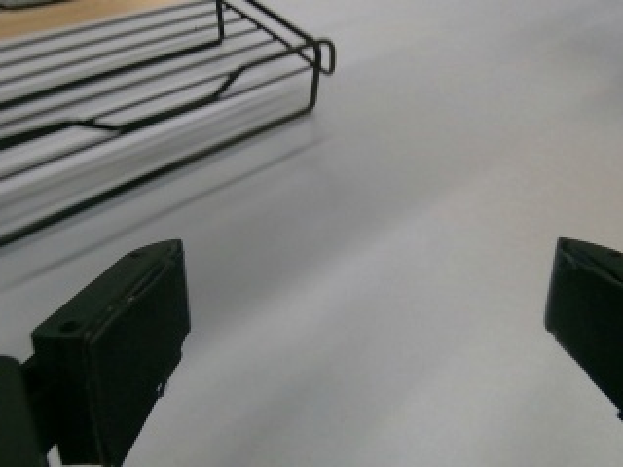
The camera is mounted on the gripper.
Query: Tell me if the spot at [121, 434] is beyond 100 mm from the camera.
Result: no
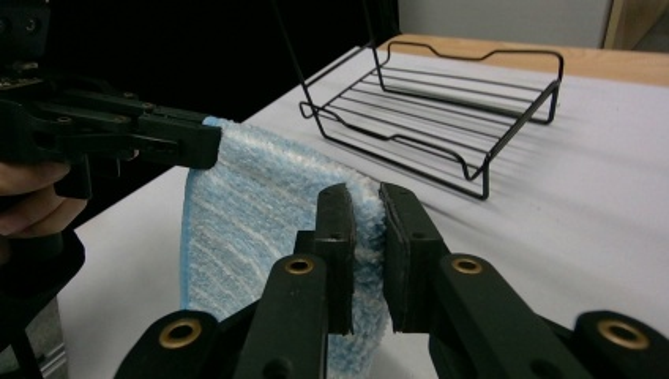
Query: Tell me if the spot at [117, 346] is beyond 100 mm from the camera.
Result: yes
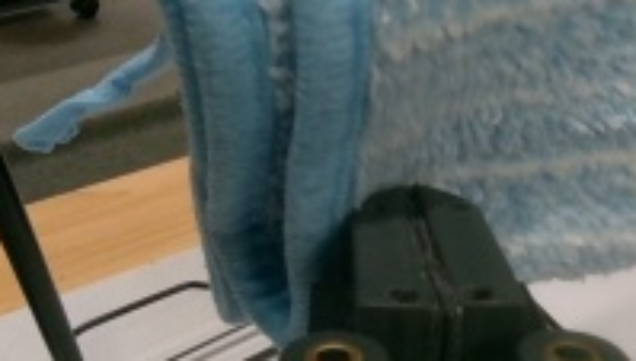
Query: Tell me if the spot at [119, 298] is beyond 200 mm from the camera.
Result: yes
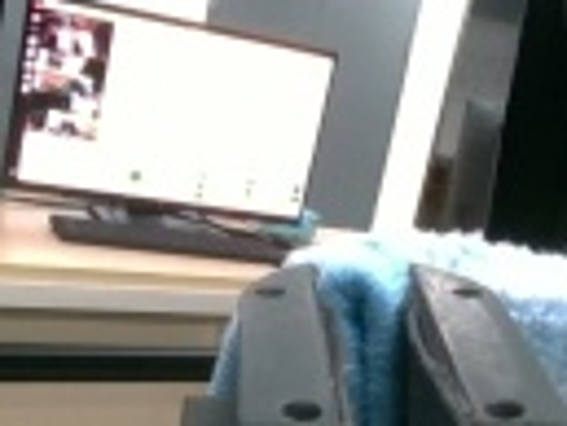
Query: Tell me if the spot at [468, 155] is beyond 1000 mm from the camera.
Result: yes
